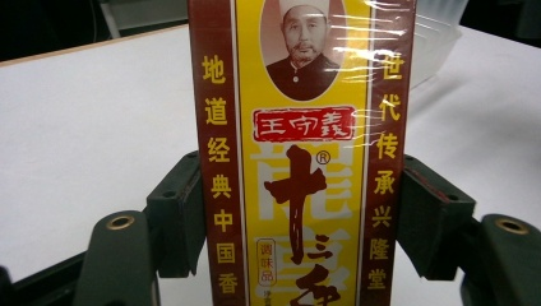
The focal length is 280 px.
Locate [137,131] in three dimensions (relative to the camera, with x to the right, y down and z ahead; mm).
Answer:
(-128, -20, 264)

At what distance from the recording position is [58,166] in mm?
231

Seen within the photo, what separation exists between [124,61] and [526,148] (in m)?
0.457

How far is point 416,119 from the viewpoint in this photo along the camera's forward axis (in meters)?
0.286

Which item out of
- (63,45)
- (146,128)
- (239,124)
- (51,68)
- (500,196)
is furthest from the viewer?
(63,45)

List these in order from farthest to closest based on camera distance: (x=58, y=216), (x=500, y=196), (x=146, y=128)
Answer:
1. (x=146, y=128)
2. (x=500, y=196)
3. (x=58, y=216)

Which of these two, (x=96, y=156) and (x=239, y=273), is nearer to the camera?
(x=239, y=273)

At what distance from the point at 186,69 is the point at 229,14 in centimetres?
30.3

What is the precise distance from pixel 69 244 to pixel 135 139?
0.104 metres

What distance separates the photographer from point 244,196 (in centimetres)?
7.9

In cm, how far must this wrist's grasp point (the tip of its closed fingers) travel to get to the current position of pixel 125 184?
16.4

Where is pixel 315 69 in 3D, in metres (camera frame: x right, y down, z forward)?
(0.012, -0.022, 0.072)

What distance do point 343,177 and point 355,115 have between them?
18mm

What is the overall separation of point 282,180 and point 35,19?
1.796 metres

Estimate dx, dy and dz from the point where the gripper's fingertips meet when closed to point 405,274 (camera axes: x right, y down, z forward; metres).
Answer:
(0.075, 0.069, 0.060)

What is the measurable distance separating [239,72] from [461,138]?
27.4 centimetres

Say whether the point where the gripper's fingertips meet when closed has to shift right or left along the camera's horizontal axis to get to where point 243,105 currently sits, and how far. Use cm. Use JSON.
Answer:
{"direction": "left", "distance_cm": 1.7}

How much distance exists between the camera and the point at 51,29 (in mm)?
1349

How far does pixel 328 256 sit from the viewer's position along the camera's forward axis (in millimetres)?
84

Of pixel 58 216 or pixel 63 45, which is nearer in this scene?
pixel 58 216

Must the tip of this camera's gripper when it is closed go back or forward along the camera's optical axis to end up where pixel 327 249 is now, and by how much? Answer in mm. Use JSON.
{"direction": "back", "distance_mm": 30}

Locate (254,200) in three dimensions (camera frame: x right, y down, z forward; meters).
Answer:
(-0.005, 0.014, 0.080)

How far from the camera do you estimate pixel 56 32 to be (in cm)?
139.7

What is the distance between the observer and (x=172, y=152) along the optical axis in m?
0.245

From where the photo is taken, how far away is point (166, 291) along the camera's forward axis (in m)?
0.164

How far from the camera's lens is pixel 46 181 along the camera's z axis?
220 mm

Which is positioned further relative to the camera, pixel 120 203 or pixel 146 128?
pixel 146 128
